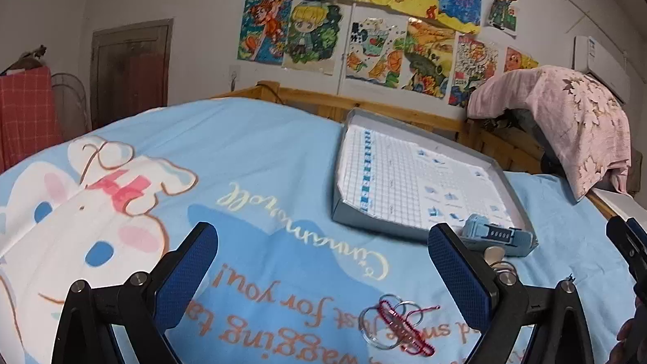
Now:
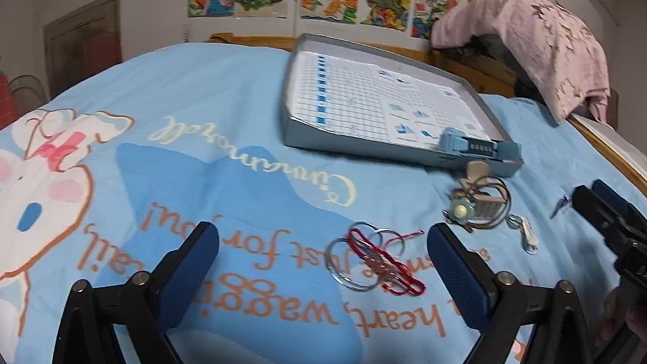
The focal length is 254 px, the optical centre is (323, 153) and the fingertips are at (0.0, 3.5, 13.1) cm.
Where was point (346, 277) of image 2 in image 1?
[373, 338]
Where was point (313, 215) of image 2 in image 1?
[352, 287]
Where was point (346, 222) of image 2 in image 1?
[378, 293]
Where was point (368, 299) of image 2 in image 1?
[388, 355]
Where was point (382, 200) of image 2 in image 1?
[408, 276]
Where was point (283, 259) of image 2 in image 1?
[327, 320]
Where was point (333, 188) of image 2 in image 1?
[370, 264]
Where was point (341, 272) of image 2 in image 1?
[370, 333]
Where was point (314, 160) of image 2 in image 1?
[356, 237]
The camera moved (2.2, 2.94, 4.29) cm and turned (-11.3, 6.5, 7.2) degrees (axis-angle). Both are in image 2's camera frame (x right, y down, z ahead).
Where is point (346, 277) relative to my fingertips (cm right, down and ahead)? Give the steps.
Match in image 1: (373, 338)
Lens distortion: too large to triangulate
Estimated depth ≈ 14.8 cm
Right of the camera ≈ 1.5 cm
Down from the camera ≈ 7.9 cm
Offset = (right, down, depth) − fingertips = (1.5, 7.9, 14.8) − (0.0, 3.5, 13.1) = (1.5, 4.4, 1.7) cm
Between the fingers? no
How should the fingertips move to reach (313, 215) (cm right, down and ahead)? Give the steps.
Match in image 1: (352, 287)
Lens distortion: too large to triangulate
Estimated depth ≈ 19.1 cm
Right of the camera = (x − centre x) × depth ÷ focal length = (313 − 323) × 19.1 ÷ 254 = -0.8 cm
Down from the camera = (y − centre y) × depth ÷ focal length = (215 − 153) × 19.1 ÷ 254 = 4.7 cm
Offset = (right, down, depth) − fingertips = (-0.8, 4.7, 19.1) − (0.0, 3.5, 13.1) = (-0.8, 1.2, 6.0) cm
Between the fingers? no
